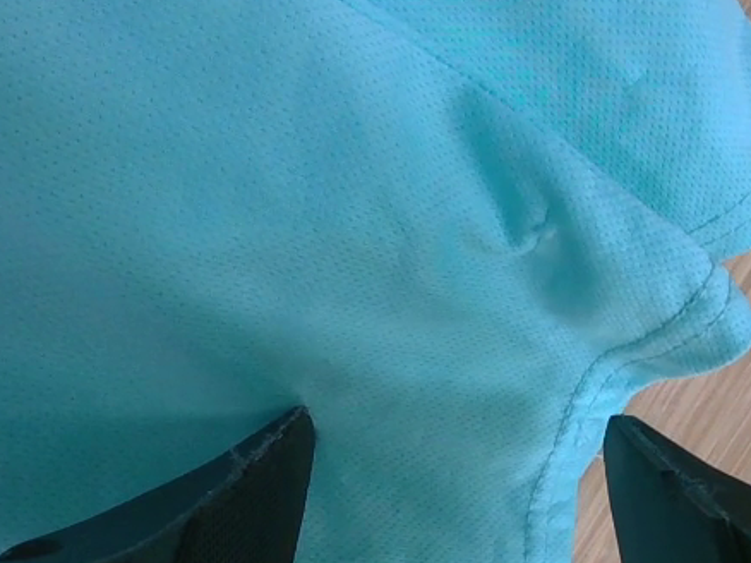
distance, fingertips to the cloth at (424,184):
5.2 centimeters.
